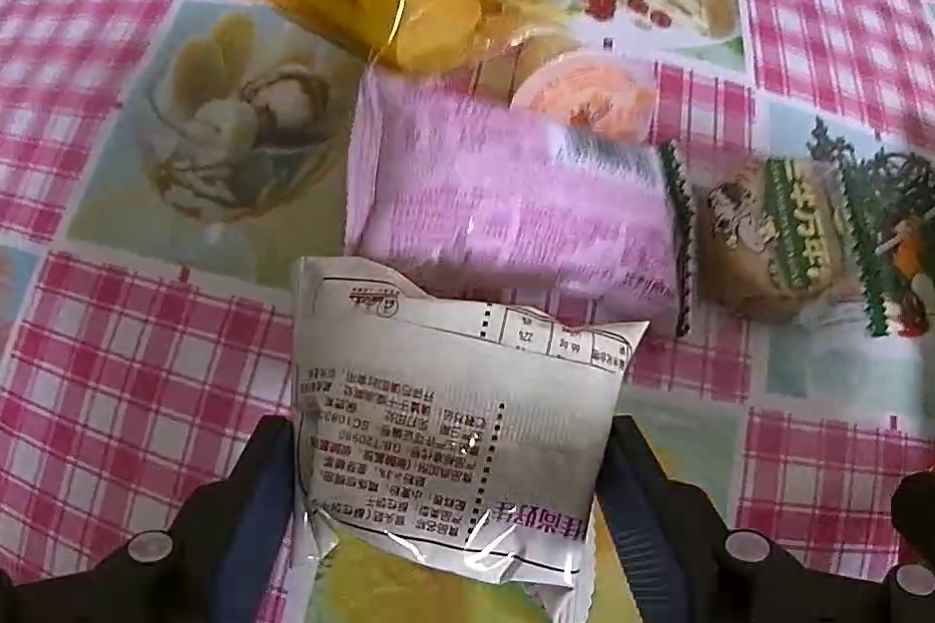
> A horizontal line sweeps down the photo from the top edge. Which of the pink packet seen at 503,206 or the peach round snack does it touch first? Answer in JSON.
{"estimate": "the peach round snack"}
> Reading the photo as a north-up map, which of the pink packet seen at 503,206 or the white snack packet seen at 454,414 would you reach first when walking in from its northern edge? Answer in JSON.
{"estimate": "the pink packet"}
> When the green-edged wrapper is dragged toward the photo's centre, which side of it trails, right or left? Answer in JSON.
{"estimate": "right"}
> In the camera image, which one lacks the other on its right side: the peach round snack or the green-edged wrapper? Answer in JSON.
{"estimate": "the green-edged wrapper"}
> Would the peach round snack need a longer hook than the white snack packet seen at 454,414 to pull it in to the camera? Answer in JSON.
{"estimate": "yes"}
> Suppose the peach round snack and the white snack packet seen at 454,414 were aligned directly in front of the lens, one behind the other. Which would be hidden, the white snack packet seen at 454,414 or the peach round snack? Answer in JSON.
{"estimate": "the peach round snack"}
